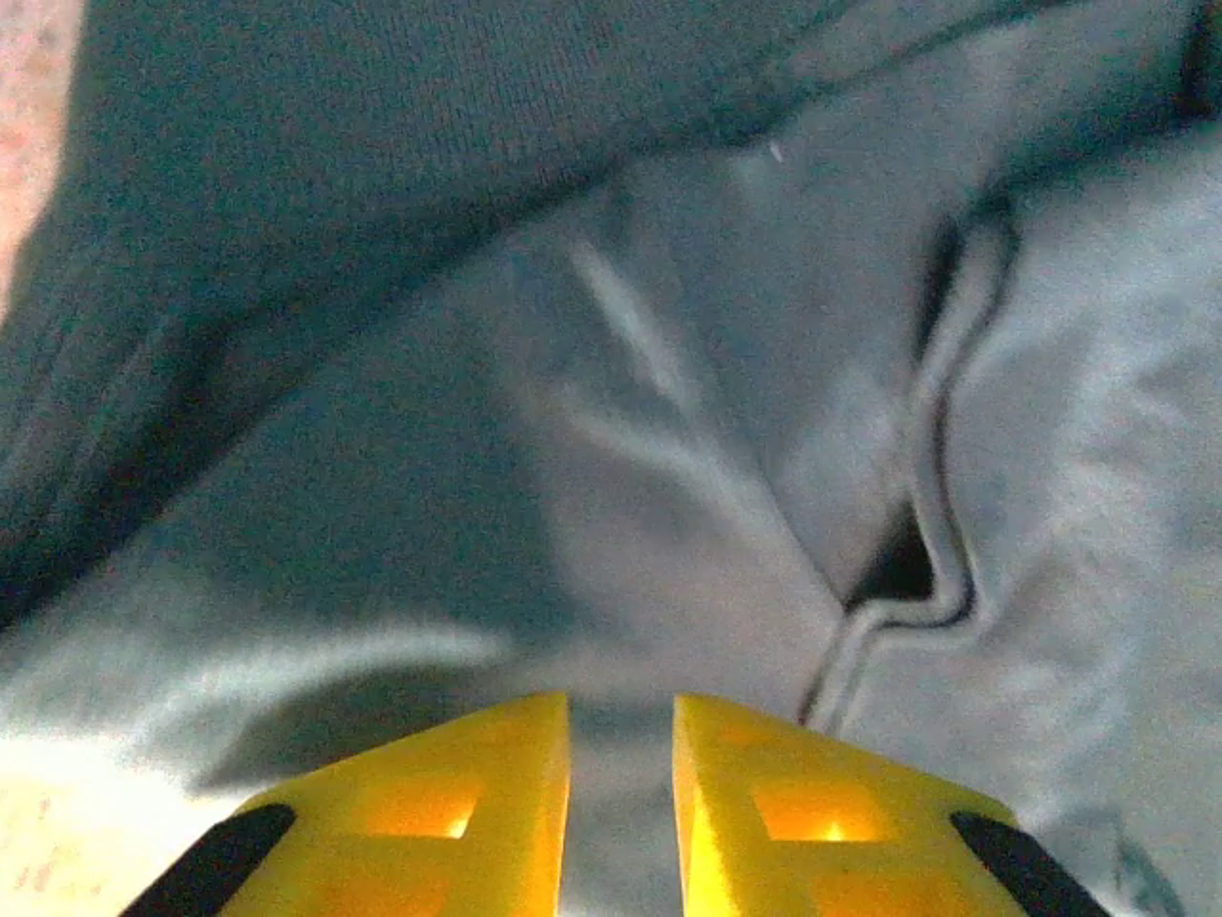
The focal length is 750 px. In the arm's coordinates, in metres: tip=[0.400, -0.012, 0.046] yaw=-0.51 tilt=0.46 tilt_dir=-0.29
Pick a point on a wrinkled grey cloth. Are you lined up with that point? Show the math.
Wrinkled grey cloth: at (617, 467)
Where the gripper would land: (539, 608)
Gap right in the picture: about 0.014 m
Gap up in the picture: about 0.022 m
Picture right, in the arm's axes = (cos(yaw), sin(yaw)) = (cos(-0.51), sin(-0.51)) = (0.873, -0.488)
Picture up, in the arm's axes = (-sin(yaw), cos(yaw)) = (0.488, 0.873)
Move = gap right * picture right + gap up * picture up = 0.014 * (0.873, -0.488) + 0.022 * (0.488, 0.873) = (0.023, 0.012) m
Target = tip + move = (0.400, -0.012) + (0.023, 0.012) = (0.423, 0.000) m
Distance to move = sqrt(0.023^2 + 0.012^2) = 0.026 m
Lined up (within 0.02 m)? 0.026 >= 0.02, so no
